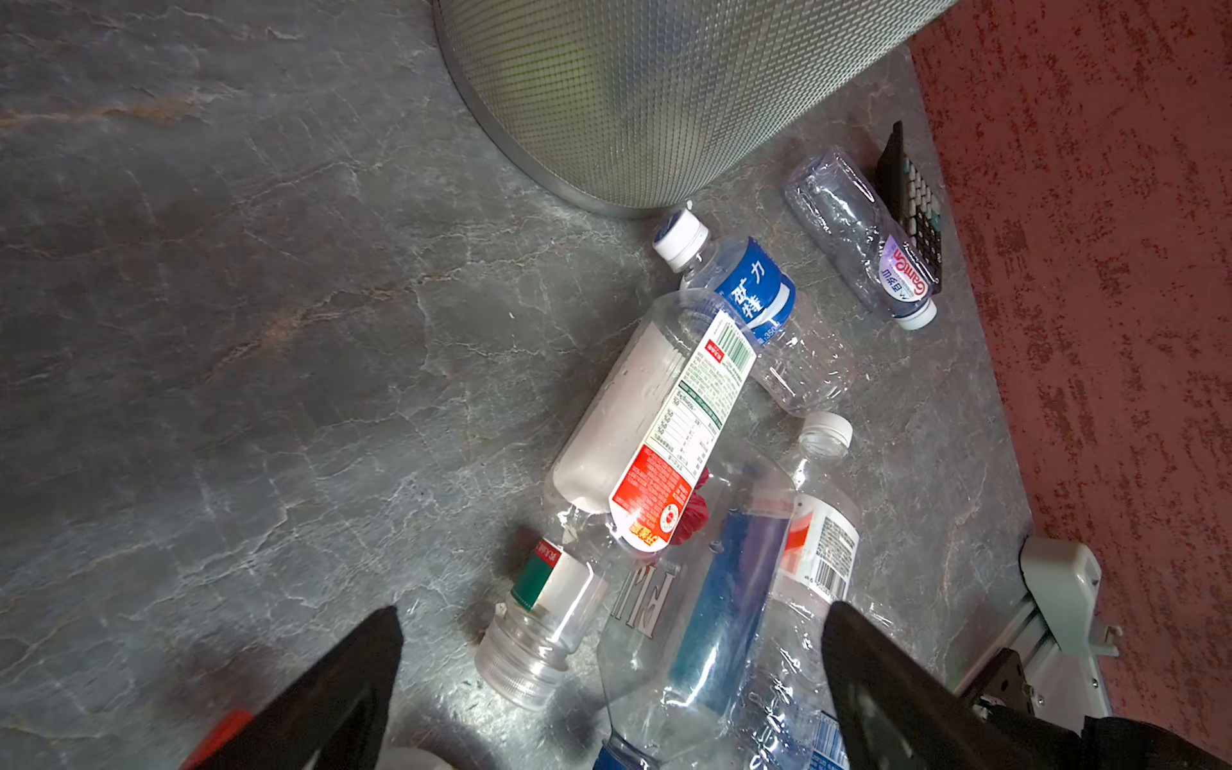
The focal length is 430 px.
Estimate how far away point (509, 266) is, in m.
0.253
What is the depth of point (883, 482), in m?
0.398
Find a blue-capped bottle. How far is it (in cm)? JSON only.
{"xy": [802, 370], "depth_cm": 28.9}
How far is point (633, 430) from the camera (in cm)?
20.9
